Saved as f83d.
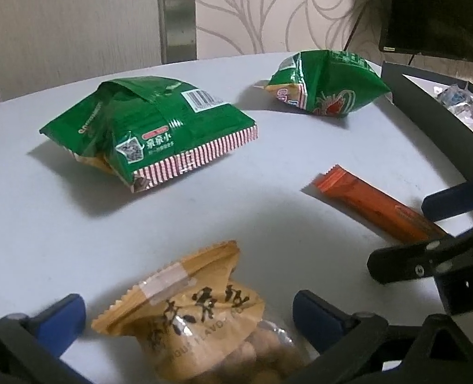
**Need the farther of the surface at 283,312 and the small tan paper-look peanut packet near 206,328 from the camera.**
the surface at 283,312

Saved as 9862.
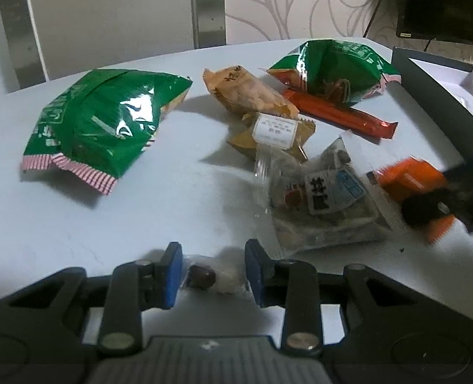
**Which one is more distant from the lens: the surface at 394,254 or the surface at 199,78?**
the surface at 199,78

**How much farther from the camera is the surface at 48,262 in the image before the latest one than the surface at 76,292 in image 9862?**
0.091 metres

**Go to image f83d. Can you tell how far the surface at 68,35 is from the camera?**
about 0.430 metres

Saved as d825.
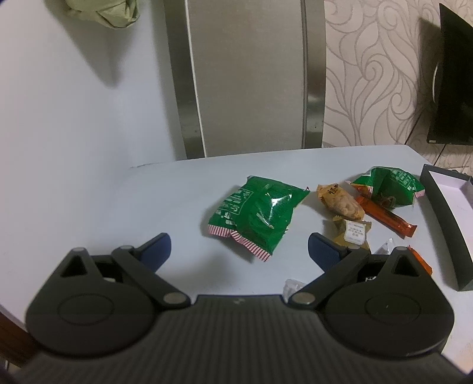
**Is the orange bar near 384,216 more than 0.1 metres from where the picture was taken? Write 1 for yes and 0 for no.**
1

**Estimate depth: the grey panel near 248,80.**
about 0.497 metres

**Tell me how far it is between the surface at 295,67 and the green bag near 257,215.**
about 0.403 metres

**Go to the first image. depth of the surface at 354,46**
about 0.762 metres

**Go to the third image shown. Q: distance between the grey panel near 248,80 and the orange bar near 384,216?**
about 0.424 metres

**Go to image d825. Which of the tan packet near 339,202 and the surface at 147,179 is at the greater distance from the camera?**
the surface at 147,179

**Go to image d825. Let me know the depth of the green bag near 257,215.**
about 0.275 metres

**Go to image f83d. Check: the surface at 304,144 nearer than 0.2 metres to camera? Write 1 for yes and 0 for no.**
0

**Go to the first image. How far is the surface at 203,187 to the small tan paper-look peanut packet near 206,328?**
about 0.133 metres

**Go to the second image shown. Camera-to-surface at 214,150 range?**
about 0.251 metres

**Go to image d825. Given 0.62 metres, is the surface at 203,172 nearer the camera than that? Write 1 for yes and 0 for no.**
1

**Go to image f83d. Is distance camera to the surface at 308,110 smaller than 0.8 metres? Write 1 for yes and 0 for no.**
1

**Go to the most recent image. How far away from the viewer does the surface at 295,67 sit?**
about 0.478 metres

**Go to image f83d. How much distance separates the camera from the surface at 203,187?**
about 0.232 metres

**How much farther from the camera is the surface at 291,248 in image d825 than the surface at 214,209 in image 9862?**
0.079 metres

